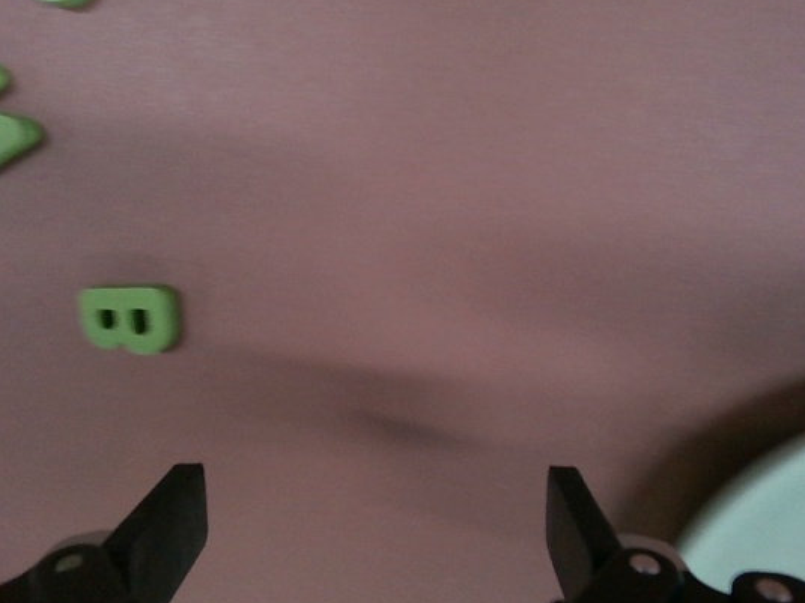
Question: If the camera swivels sideways, in which direction, right or left, does the light green plate at (x=804, y=513) get centred before it is lost?
Answer: right

Question: Cropping away the half of the image with the part of the light green plate at (x=804, y=513), which half would be kept, left or right?
Answer: left

